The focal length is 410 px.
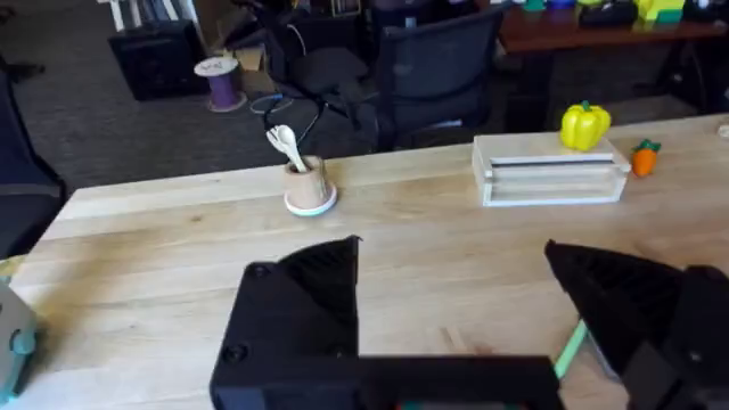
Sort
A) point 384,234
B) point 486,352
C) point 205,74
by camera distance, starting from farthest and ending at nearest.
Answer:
point 205,74, point 384,234, point 486,352

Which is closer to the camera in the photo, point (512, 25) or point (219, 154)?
point (512, 25)

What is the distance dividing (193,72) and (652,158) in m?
3.496

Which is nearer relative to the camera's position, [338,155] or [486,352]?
[486,352]

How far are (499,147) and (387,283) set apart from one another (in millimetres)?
255

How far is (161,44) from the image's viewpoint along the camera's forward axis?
3.230m

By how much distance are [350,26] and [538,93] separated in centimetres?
217.7

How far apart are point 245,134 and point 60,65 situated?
2.634 metres

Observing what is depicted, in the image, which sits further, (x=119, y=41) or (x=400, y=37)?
(x=119, y=41)

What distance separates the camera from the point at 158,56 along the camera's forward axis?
3289 millimetres

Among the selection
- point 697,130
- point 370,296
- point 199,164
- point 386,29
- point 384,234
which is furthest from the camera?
point 199,164

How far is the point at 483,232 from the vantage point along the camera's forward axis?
532mm

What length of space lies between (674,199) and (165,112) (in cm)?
318.5

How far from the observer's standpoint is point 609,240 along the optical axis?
0.498 m

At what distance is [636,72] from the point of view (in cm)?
244.1

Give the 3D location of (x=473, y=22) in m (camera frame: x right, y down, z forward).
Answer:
(0.366, -0.611, 1.354)

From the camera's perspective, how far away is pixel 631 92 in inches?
88.22

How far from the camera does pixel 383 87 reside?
1442 mm

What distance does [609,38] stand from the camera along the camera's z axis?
1.411 m

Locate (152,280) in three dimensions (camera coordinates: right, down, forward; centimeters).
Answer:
(-26.3, 9.0, 52.1)

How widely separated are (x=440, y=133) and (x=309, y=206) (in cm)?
148.3

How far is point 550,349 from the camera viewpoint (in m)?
0.409

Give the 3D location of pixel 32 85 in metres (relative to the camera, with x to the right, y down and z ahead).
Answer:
(-2.879, -1.081, 3.630)
